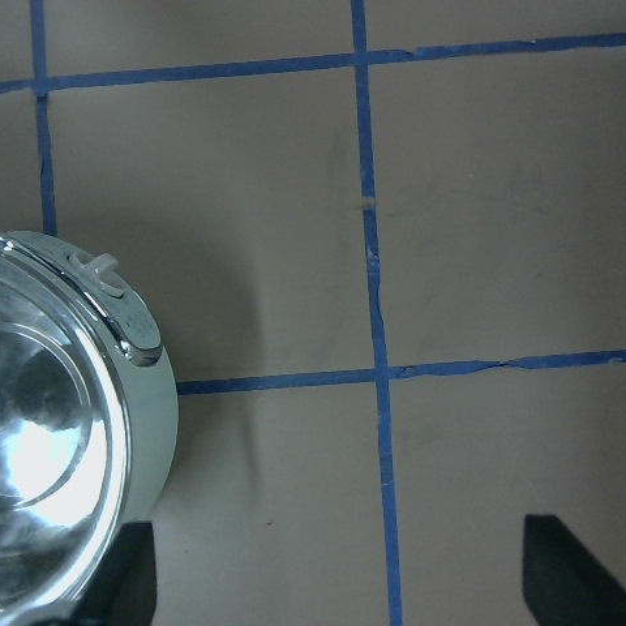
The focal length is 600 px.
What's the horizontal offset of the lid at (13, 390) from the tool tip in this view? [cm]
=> 20.5 to the left
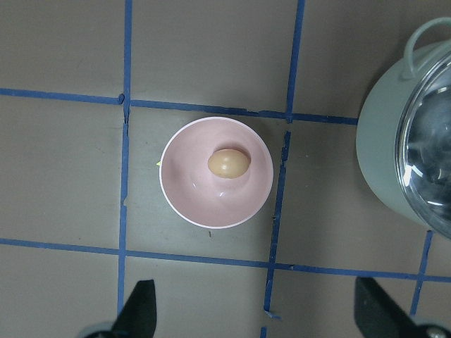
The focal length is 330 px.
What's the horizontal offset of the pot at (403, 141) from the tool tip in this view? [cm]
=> 17.9 to the right
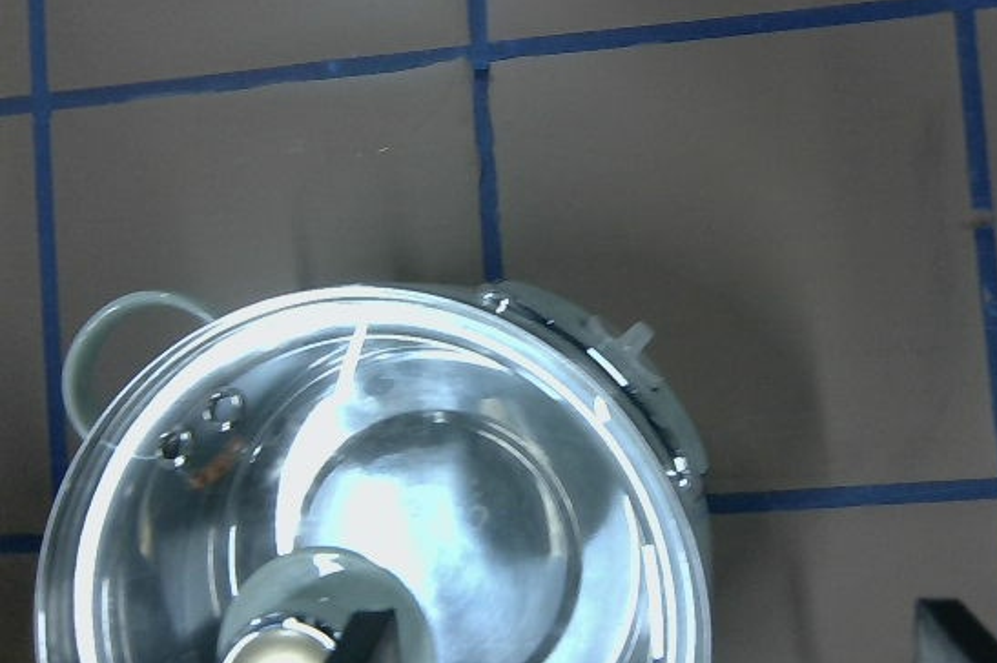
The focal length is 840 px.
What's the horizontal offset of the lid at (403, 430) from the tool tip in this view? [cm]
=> 9.6 to the left
